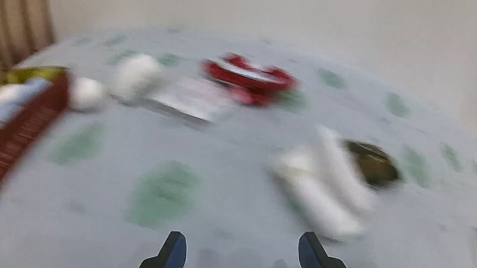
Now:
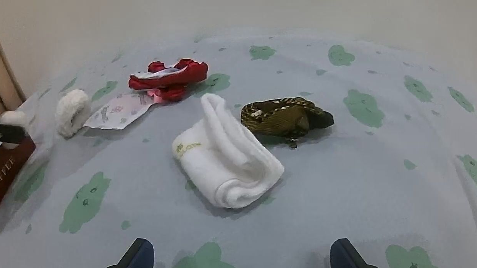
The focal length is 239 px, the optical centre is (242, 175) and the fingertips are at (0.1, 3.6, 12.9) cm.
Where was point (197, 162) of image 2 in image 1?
[315, 192]
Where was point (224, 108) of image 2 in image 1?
[338, 147]
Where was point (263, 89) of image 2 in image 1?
[339, 122]
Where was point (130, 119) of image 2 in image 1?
[212, 111]
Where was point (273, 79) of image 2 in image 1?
[346, 113]
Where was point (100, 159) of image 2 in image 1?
[174, 145]
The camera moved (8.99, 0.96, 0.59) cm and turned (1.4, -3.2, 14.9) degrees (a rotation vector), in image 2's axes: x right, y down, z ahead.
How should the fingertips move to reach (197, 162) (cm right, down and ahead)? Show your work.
Match in image 1: (315, 192)
Lens distortion: small
With the camera's turn undone = (315, 192) rotated by (-1.4, 3.2, -14.9) degrees = (333, 177)
Shift in x = 333 − 197 = 136 px
Pixels from centre = 333 − 242 = 91 px
Depth = (focal length × move right − pixels from centre × move ahead) / shift = (239 × 8.99 − 91 × 0.59) / 136 = (2148.61 − 53.69) / 136 = 2094.92 / 136 = 15.4 cm
Right of the camera = (x − centre x) × depth / focal length = (197 − 242) × 15.4 / 239 = -2.9 cm
Down from the camera = (y − centre y) × depth / focal length = (162 − 175) × 15.4 / 239 = -0.8 cm
Offset = (right, down, depth) − fingertips = (-2.9, -0.8, 15.4) − (0.1, 3.6, 12.9) = (-3.0, -4.4, 2.5) cm
Between the fingers? no
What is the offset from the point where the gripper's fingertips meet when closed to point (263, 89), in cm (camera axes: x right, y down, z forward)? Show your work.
Match in image 1: (339, 122)
Lens distortion: too large to triangulate
Depth by eye ≈ 26.0 cm
Right of the camera ≈ 2.4 cm
Down from the camera ≈ -9.8 cm
Offset = (right, down, depth) − fingertips = (2.4, -9.8, 26.0) − (0.1, 3.6, 12.9) = (2.3, -13.4, 13.1) cm
Between the fingers? no
